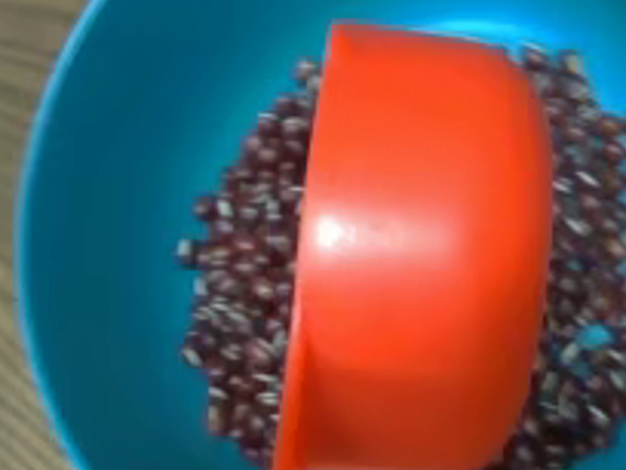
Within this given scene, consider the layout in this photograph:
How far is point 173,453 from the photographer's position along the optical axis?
22.0 centimetres

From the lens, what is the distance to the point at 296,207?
24.7cm

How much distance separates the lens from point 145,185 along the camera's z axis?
9.73 inches

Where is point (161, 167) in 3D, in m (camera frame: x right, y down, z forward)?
(-0.038, -0.016, 0.250)

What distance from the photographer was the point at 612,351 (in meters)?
0.224

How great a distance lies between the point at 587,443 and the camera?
0.729ft

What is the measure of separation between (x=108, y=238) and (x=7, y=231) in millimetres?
121

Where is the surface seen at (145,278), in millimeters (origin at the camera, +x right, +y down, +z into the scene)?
(-41, 11, 245)

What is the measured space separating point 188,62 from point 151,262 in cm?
4.9

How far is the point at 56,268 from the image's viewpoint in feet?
0.725

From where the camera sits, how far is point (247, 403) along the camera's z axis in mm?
233

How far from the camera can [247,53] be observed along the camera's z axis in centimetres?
25.5

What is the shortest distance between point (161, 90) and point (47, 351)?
0.070 m

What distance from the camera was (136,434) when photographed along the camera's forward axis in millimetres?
217

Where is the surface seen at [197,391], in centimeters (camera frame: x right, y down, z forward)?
(-2.8, 3.8, 23.7)
